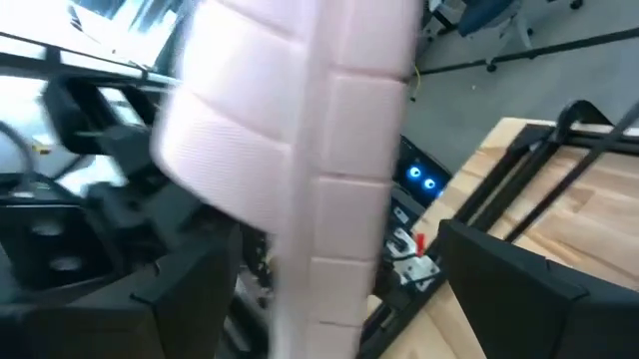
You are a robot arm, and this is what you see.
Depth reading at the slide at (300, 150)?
8.0cm
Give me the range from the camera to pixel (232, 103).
8.1cm
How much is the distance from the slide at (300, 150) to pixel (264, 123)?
1.1cm
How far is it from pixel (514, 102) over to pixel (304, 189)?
246.9cm
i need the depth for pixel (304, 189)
8.3cm
